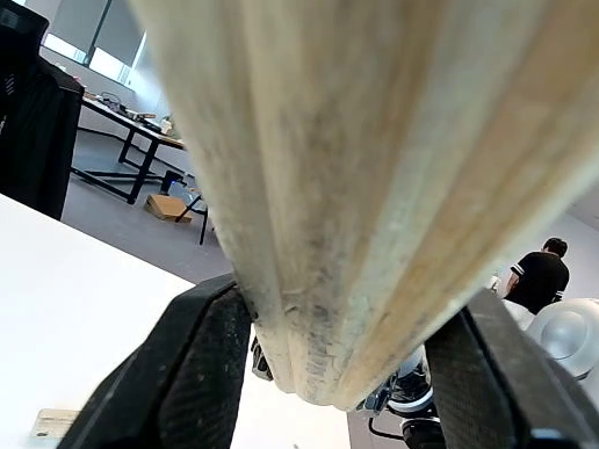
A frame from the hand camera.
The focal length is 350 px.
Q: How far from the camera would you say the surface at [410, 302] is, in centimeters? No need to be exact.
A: 6 cm
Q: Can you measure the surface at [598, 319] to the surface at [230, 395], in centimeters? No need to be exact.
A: 31 cm
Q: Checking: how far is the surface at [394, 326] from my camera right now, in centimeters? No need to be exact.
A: 7 cm
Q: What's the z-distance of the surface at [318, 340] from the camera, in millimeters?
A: 78 mm
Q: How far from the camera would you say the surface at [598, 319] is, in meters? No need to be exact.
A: 0.25 m
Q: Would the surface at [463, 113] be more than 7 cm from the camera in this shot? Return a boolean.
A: false
